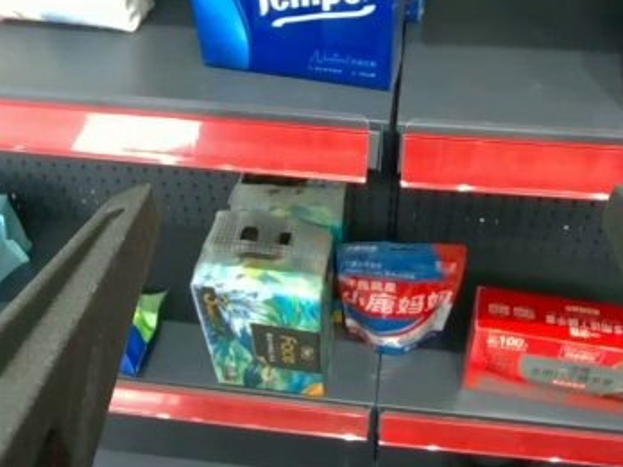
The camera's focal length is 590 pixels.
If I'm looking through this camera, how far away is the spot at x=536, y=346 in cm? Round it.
From where the picture was taken, the spot at x=536, y=346 is about 63 cm away.
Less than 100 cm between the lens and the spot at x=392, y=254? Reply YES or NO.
YES
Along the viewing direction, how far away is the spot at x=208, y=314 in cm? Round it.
The camera depth at the spot at x=208, y=314 is 62 cm.
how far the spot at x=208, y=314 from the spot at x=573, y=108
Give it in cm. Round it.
As the crow flies, the spot at x=208, y=314 to the spot at x=573, y=108 is 40 cm.
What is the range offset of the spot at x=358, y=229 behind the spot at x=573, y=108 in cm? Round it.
The front-to-back separation from the spot at x=573, y=108 back to the spot at x=358, y=229 is 40 cm.
